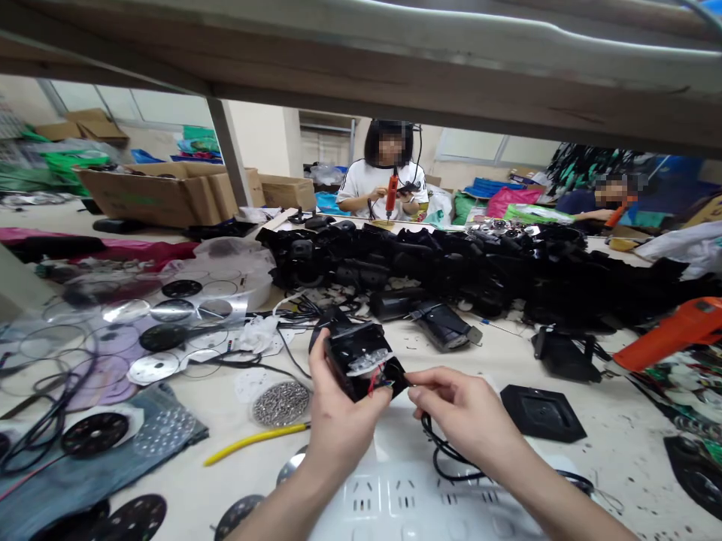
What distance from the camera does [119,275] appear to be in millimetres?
580

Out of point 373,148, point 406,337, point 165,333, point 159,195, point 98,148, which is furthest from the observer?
point 98,148

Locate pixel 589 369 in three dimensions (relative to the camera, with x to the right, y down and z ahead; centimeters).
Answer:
(39.5, 22.7, 37.6)

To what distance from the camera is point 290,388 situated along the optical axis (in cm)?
34.7

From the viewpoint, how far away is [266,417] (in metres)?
0.315

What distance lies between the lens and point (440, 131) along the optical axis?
247.5 cm

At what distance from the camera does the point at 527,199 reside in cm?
218.9

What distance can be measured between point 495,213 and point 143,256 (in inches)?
107.85

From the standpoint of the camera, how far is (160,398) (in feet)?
1.075

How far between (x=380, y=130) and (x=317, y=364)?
1183mm

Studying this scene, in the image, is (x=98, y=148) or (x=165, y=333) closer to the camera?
(x=165, y=333)

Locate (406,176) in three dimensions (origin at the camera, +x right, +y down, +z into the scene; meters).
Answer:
(0.229, -0.619, 1.160)

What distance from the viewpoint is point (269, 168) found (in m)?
1.626

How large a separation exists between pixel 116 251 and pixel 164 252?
16.6cm

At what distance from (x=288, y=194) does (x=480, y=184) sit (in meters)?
2.299

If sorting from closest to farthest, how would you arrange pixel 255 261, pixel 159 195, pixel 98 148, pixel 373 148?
1. pixel 255 261
2. pixel 159 195
3. pixel 373 148
4. pixel 98 148

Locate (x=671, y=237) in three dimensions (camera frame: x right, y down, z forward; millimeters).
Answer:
(1351, -189, 901)

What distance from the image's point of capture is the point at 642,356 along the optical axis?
0.280m

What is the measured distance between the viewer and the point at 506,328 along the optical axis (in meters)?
0.489

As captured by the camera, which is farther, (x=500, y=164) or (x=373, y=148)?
(x=500, y=164)

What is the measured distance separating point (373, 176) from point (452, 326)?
1.096 meters

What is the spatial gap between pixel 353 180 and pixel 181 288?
1.029 m

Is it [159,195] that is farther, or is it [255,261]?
[159,195]
